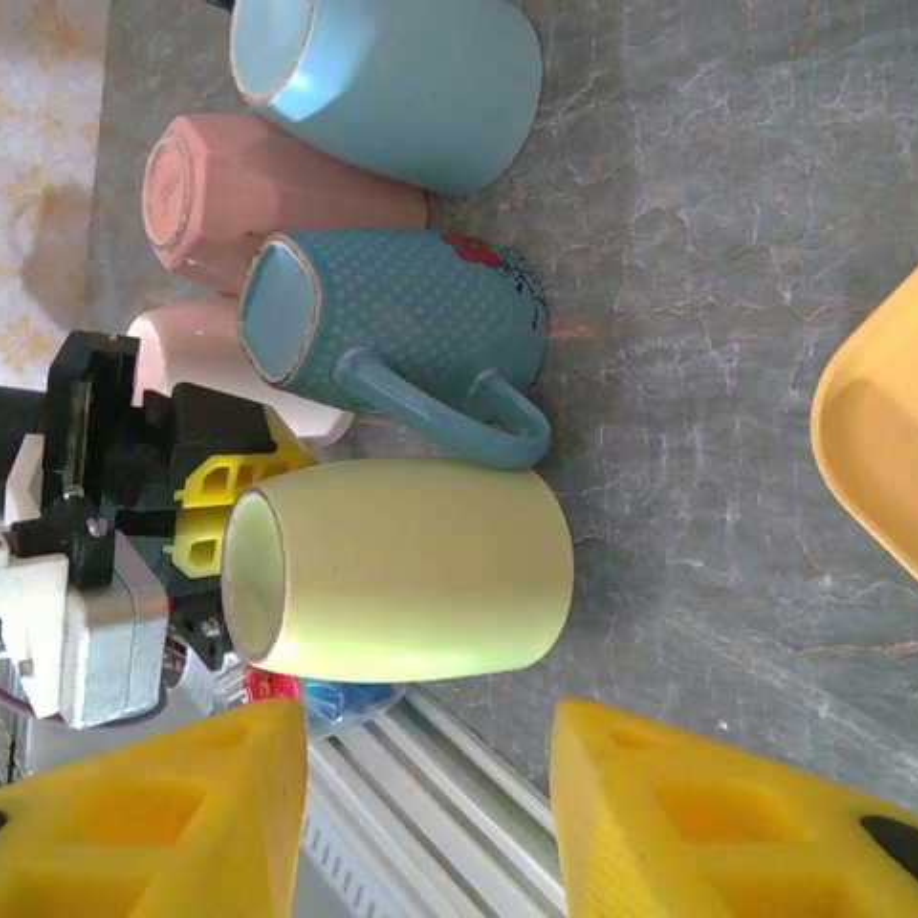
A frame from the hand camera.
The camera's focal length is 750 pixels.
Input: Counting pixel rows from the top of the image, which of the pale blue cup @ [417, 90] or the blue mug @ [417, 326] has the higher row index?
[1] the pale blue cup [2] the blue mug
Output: 2
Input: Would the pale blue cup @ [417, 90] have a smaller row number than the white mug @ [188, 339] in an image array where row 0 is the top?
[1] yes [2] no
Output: 1
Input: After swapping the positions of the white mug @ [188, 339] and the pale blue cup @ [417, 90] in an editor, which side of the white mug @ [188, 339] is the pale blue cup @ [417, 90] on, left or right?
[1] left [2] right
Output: 1
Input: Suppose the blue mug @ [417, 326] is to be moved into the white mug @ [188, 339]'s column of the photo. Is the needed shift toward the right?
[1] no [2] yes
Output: 1
